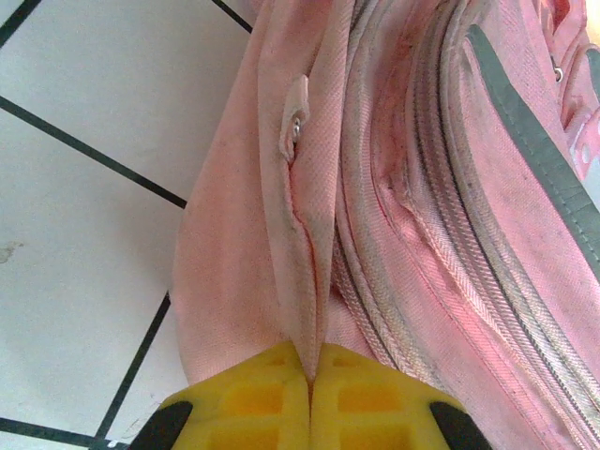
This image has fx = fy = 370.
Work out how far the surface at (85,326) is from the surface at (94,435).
Approximately 4.2 cm.
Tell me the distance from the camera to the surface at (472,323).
It's about 12.3 cm away.
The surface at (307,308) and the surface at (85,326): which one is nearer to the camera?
The surface at (307,308) is nearer the lens.
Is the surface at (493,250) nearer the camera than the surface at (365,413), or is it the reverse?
Looks like the surface at (365,413).
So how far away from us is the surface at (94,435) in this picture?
The camera is 14.3 cm from the surface at (94,435).
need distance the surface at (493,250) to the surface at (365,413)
Best guess: 7.6 cm.
